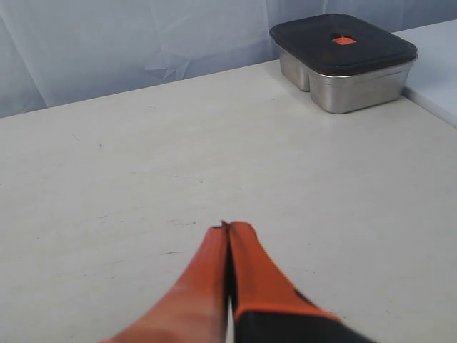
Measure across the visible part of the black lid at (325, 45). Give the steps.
Physical size ≈ 19.2 cm
Opposite edges: (278, 45), (413, 45)
Size in the image = 413 − 278 = 135 px
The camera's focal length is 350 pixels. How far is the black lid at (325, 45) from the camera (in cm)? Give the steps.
Distance = focal length × physical size ÷ size in the image = 350 × 19.2 ÷ 135 = 49.8 cm
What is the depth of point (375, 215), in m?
0.337
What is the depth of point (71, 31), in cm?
62.2
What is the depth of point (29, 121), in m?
0.598
